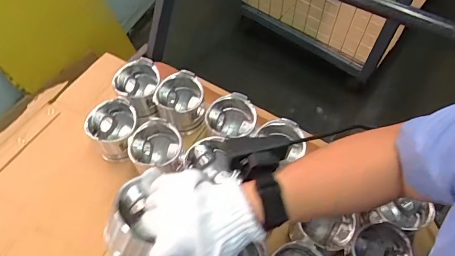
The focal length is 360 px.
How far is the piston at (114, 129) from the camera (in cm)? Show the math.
Edge pixels: (112, 99), (112, 161)
Actual size ≈ 11.4 cm
Size in the image = 161 - 99 = 62 px
Depth = focal length · actual size / size in the image = 360 · 11.4 / 62 = 66.2 cm
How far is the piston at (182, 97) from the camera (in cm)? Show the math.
Edge pixels: (182, 70), (182, 133)
Actual size ≈ 12.0 cm
Size in the image = 133 - 70 = 63 px
Depth = focal length · actual size / size in the image = 360 · 12.0 / 63 = 68.6 cm
